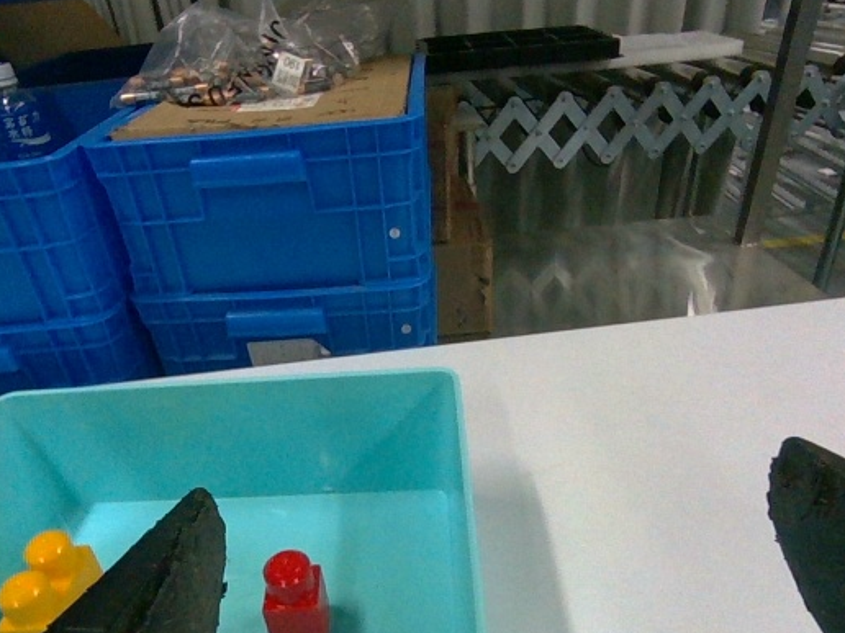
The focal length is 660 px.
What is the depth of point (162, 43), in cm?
77.5
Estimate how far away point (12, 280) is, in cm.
64.9
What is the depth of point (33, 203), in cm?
61.0
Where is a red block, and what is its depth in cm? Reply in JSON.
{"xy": [293, 601], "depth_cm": 36.0}
